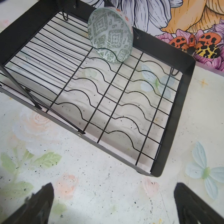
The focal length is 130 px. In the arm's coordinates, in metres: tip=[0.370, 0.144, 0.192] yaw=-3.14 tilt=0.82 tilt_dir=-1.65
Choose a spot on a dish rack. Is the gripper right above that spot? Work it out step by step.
Dish rack: at (178, 116)
Going straight down, the gripper lands at: (105, 175)
Error right in the image ≈ 0.142 m
Error up in the image ≈ 0.104 m
Image right, in the arm's axes = (cos(yaw), sin(yaw)) = (cos(-3.14), sin(-3.14)) = (-1.000, -0.002)
Image up, in the arm's axes = (-sin(yaw), cos(yaw)) = (0.002, -1.000)
Move = error right * image right + error up * image up = 0.142 * (-1.000, -0.002) + 0.104 * (0.002, -1.000) = (-0.142, -0.104) m
Target = tip + move = (0.370, 0.144) + (-0.142, -0.104) = (0.228, 0.040) m
Length of the move = sqrt((-0.142)^2 + (-0.104)^2) = 0.176 m
Lined up (within 0.02 m)? 0.176 >= 0.02, so no
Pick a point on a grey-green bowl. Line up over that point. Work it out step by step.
Grey-green bowl: at (110, 35)
Going straight down, the gripper lands at: (105, 175)
Error right in the image ≈ 0.007 m
Error up in the image ≈ 0.329 m
Image right, in the arm's axes = (cos(yaw), sin(yaw)) = (cos(-3.14), sin(-3.14)) = (-1.000, -0.002)
Image up, in the arm's axes = (-sin(yaw), cos(yaw)) = (0.002, -1.000)
Move = error right * image right + error up * image up = 0.007 * (-1.000, -0.002) + 0.329 * (0.002, -1.000) = (-0.006, -0.329) m
Target = tip + move = (0.370, 0.144) + (-0.006, -0.329) = (0.364, -0.185) m
Length of the move = sqrt((-0.006)^2 + (-0.329)^2) = 0.329 m
Lined up already (within 0.02 m)? 0.329 >= 0.02, so no
